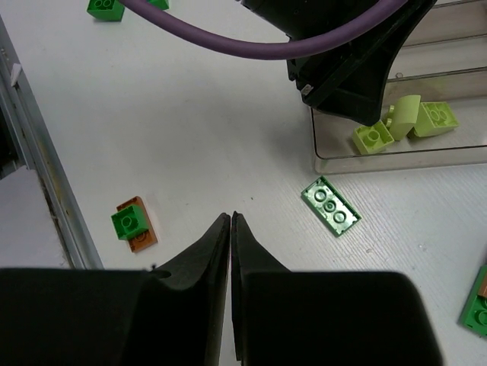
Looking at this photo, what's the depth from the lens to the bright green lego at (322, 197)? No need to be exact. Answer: 34cm
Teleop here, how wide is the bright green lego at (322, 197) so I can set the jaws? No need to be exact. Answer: 3cm
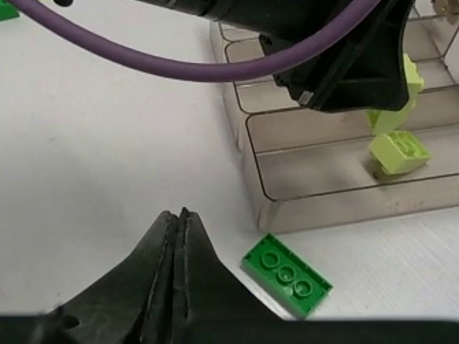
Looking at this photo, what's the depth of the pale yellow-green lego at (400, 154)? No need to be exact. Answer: 43cm
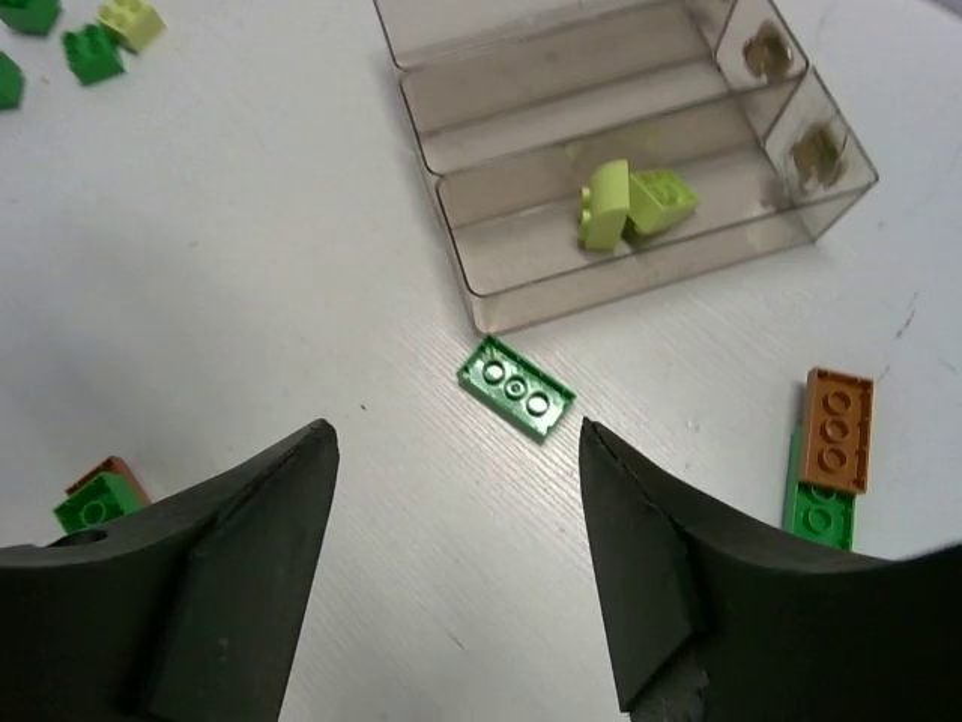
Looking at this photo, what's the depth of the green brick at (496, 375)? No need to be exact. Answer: 35cm
